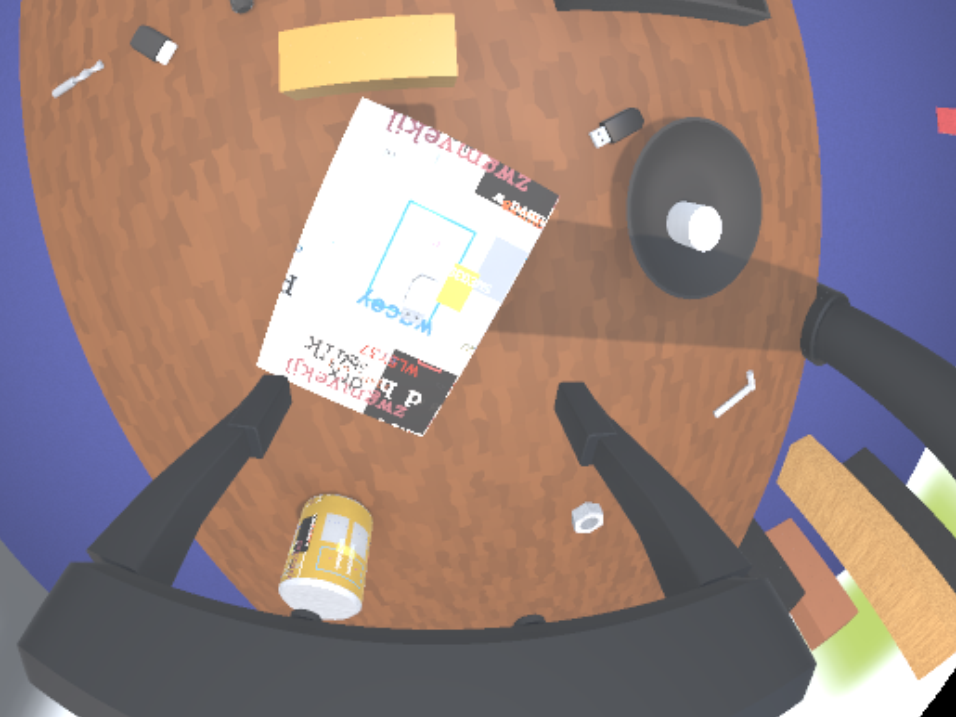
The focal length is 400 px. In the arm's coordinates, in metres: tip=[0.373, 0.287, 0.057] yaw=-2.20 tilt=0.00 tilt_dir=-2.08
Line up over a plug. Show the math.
Plug: pixel (420, 298)
Spot straight below the gripper: (424, 301)
Gap right in the image ≈ -0.003 m
Gap up in the image ≈ 0.002 m
Image right, in the arm's axes = (cos(yaw), sin(yaw)) = (cos(-2.20), sin(-2.20)) = (-0.589, -0.808)
Image up, in the arm's axes = (-sin(yaw), cos(yaw)) = (0.808, -0.589)
Move = gap right · image right + gap up · image up = -0.003 · (-0.589, -0.808) + 0.002 · (0.808, -0.589) = (0.003, 0.001) m
Goal = tip + move = (0.373, 0.287) + (0.003, 0.001) = (0.376, 0.288) m
Length of the move = √(0.003² + 0.001²) = 0.003 m
Lined up to begin with (within 0.02 m)? 0.003 < 0.02, so yes
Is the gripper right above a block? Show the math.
Block: pixel (368, 56)
Spot straight below the gripper: (424, 301)
Gap right in the image ≈ -0.038 m
Gap up in the image ≈ 0.152 m
Image right, in the arm's axes = (cos(yaw), sin(yaw)) = (cos(-2.20), sin(-2.20)) = (-0.589, -0.808)
Image up, in the arm's axes = (-sin(yaw), cos(yaw)) = (0.808, -0.589)
Move = gap right · image right + gap up · image up = -0.038 · (-0.589, -0.808) + 0.152 · (0.808, -0.589) = (0.145, -0.059) m
Goal = tip + move = (0.373, 0.287) + (0.145, -0.059) = (0.518, 0.228) m
Length of the move = √(0.145² + (-0.059)²) = 0.157 m
Lined up (within 0.02 m)? 0.157 ≥ 0.02, so no
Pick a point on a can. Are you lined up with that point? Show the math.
Can: pixel (329, 558)
Spot straight below the gripper: (424, 301)
Gap right in the image ≈ -0.075 m
Gap up in the image ≈ -0.217 m
Image right, in the arm's axes = (cos(yaw), sin(yaw)) = (cos(-2.20), sin(-2.20)) = (-0.589, -0.808)
Image up, in the arm's axes = (-sin(yaw), cos(yaw)) = (0.808, -0.589)
Move = gap right · image right + gap up · image up = -0.075 · (-0.589, -0.808) + (-0.217) · (0.808, -0.589) = (-0.131, 0.188) m
Goal = tip + move = (0.373, 0.287) + (-0.131, 0.188) = (0.242, 0.475) m
Length of the move = √((-0.131)² + 0.188²) = 0.229 m
Lined up (within 0.02 m)? 0.229 ≥ 0.02, so no
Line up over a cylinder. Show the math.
Cylinder: pixel (695, 225)
Spot straight below the gripper: (424, 301)
Gap right in the image ≈ 0.192 m
Gap up in the image ≈ 0.061 m
Image right, in the arm's axes = (cos(yaw), sin(yaw)) = (cos(-2.20), sin(-2.20)) = (-0.589, -0.808)
Image up, in the arm's axes = (-sin(yaw), cos(yaw)) = (0.808, -0.589)
Move = gap right · image right + gap up · image up = 0.192 · (-0.589, -0.808) + 0.061 · (0.808, -0.589) = (-0.064, -0.191) m
Goal = tip + move = (0.373, 0.287) + (-0.064, -0.191) = (0.309, 0.096) m
Length of the move = √((-0.064)² + (-0.191)²) = 0.201 m
Lined up to begin with (within 0.02 m)? 0.201 ≥ 0.02, so no
